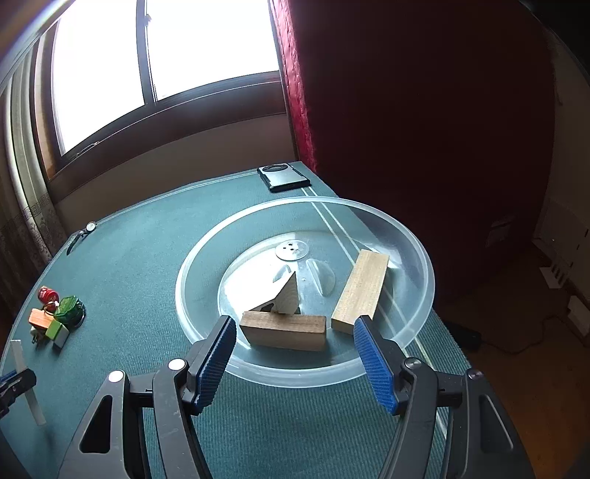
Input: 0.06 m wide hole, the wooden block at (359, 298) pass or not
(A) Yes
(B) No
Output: A
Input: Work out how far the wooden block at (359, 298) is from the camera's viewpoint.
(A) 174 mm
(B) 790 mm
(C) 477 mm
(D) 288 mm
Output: A
